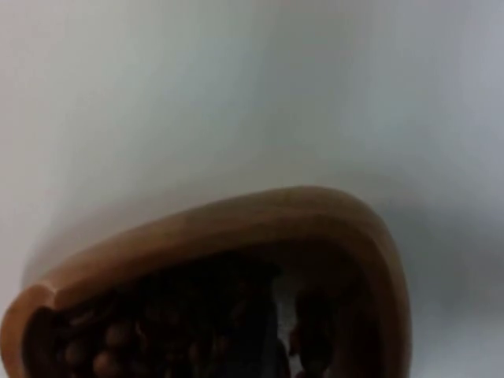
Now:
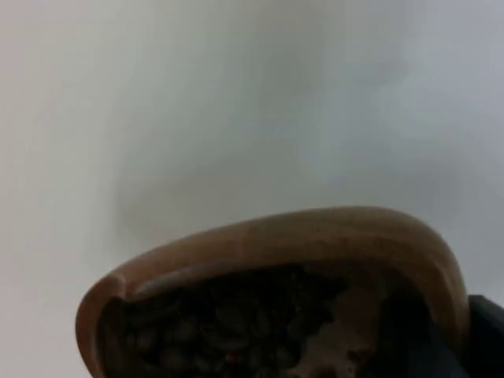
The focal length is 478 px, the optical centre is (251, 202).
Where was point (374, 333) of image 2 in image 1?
moved
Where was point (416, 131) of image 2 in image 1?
out of view
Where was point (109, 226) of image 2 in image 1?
[112, 180]
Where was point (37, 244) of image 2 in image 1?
[13, 208]
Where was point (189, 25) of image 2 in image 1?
out of view
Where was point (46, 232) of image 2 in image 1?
[25, 191]
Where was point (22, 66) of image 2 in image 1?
out of view
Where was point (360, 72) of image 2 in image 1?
out of view
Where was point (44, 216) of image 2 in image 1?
[20, 168]
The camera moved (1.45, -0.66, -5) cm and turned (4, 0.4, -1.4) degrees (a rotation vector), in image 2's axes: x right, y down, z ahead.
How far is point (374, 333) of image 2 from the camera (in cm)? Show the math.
Same point in image 1: it moved, so can't triangulate
Depth by eye ≈ 12.4 cm
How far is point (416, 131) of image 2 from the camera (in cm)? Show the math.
Same point in image 1: out of view, so can't triangulate
Depth by eye ≈ 17.3 cm
